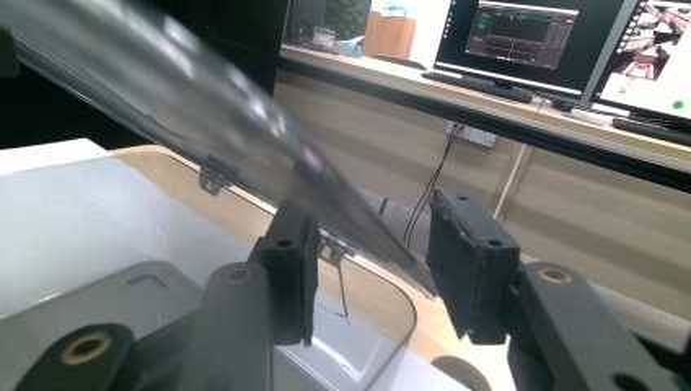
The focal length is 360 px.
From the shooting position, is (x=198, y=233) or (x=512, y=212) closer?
(x=198, y=233)

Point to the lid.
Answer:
(204, 106)

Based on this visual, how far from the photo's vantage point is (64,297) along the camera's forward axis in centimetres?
25.0

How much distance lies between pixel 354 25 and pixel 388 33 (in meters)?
0.223

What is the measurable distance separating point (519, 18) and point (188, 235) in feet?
5.004

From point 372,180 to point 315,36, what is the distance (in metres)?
0.913

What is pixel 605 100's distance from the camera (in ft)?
4.167

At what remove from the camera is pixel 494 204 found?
128.7 centimetres

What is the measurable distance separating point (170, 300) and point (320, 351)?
12.0 centimetres

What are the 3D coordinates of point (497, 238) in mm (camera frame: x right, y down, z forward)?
(33, 9, 75)

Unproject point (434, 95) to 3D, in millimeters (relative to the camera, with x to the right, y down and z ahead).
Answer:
(261, -290, 1031)

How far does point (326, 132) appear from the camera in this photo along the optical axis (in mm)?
1570

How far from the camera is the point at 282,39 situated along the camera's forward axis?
1.183m

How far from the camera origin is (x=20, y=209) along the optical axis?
213 mm

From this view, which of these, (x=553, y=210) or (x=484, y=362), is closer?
(x=484, y=362)

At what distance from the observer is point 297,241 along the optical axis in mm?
74

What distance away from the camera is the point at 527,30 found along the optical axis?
1.360m

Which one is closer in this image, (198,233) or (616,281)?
(198,233)
